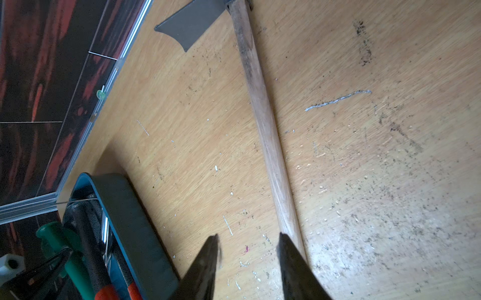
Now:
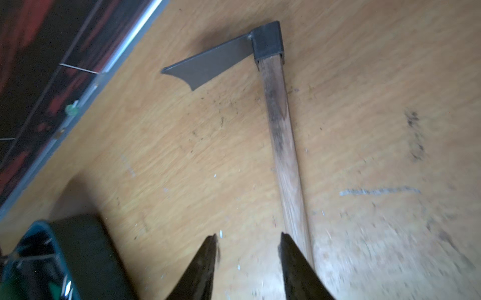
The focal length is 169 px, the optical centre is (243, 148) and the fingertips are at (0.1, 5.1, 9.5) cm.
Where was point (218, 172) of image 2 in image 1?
[210, 116]
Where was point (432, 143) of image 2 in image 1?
[378, 45]
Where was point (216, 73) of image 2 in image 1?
[201, 30]
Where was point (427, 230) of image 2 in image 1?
[379, 124]
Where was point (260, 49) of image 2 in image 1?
out of view
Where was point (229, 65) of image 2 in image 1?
[210, 20]
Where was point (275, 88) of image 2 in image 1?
[242, 25]
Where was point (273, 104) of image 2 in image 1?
[242, 39]
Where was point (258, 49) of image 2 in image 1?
out of view
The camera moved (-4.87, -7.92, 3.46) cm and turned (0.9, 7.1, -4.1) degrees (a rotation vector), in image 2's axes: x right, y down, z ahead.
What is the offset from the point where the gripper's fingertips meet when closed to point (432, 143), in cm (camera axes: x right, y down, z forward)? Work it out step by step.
In image 1: (378, 45)
Lens distortion: small
With the camera's turn undone = (378, 45) rotated by (-0.9, -7.1, 4.1) degrees = (352, 65)
Shift in x = 352 - 432 = -80 px
Pixels from centre = 352 - 243 = 109 px
Depth = (focal length × move right - pixels from centre × move ahead) / shift = (169 × (-4.87) - 109 × 3.46) / (-80) = (-823.03 - 377.14) / (-80) = -1200.17 / (-80) = 15.0 cm
Right of the camera = (x - centre x) × depth / focal length = (432 - 243) × 15.0 / 169 = 16.8 cm
Down from the camera = (y - centre y) × depth / focal length = (143 - 148) × 15.0 / 169 = -0.4 cm
Offset = (right, down, depth) - fingertips = (16.8, -0.4, 15.0) - (0.1, 5.1, 9.5) = (16.7, -5.5, 5.5) cm
Between the fingers? no
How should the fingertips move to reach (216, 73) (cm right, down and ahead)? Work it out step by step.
In image 1: (201, 30)
Lens distortion: small, but non-square pixels can throw off triangulation
Depth ≈ 21.6 cm
Right of the camera ≈ -3.4 cm
Down from the camera ≈ -9.1 cm
Offset = (right, down, depth) - fingertips = (-3.4, -9.1, 21.6) - (0.1, 5.1, 9.5) = (-3.5, -14.2, 12.1) cm
Between the fingers? no
